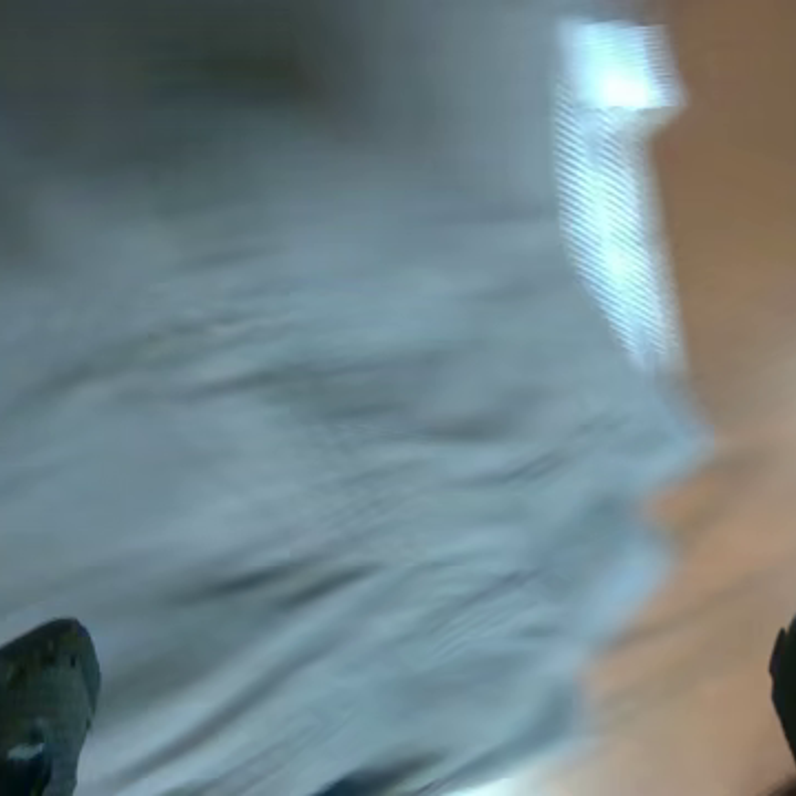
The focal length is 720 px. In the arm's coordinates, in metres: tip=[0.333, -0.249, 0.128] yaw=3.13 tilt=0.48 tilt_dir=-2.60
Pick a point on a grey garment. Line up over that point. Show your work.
Grey garment: at (182, 383)
Where the gripper would land: (252, 425)
Gap right in the picture: about -0.019 m
Gap up in the picture: about 0.014 m
Picture right, in the arm's axes = (cos(yaw), sin(yaw)) = (cos(3.13), sin(3.13)) = (-1.000, 0.012)
Picture up, in the arm's axes = (-sin(yaw), cos(yaw)) = (-0.012, -1.000)
Move = gap right * picture right + gap up * picture up = -0.019 * (-1.000, 0.012) + 0.014 * (-0.012, -1.000) = (0.019, -0.014) m
Target = tip + move = (0.333, -0.249) + (0.019, -0.014) = (0.352, -0.263) m
Distance to move = sqrt(0.019^2 + (-0.014)^2) = 0.024 m
Already lined up (within 0.02 m)? 0.024 >= 0.02, so no
